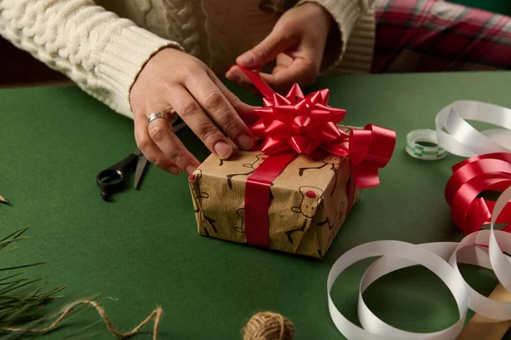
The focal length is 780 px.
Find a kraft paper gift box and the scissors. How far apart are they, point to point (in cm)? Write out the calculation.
Kraft paper gift box: pixel (289, 175), depth ≈ 67.0 cm
Scissors: pixel (120, 169), depth ≈ 78.2 cm
Gap across the image ≈ 16.5 cm
Depth gap = 78.2 - 67.0 = 11.2 cm
Straight-line distance = √(gap across the image² + depth gap²) = √(16.5² + 11.2²) = 19.9 cm
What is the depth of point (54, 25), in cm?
86.1
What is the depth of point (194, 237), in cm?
70.6
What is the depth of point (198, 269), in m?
0.669
